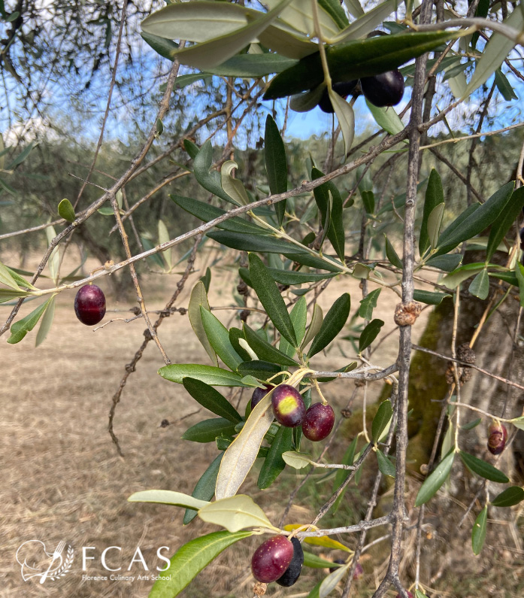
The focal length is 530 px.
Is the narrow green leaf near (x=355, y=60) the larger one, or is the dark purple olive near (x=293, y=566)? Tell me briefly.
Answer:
That's the narrow green leaf.
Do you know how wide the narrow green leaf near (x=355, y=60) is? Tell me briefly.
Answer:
I'd put it at 0.012 m.
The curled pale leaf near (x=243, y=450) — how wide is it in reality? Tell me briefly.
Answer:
It measures about 0.011 m.
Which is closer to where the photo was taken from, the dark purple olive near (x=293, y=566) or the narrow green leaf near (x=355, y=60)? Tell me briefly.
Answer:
The narrow green leaf is nearer the lens.
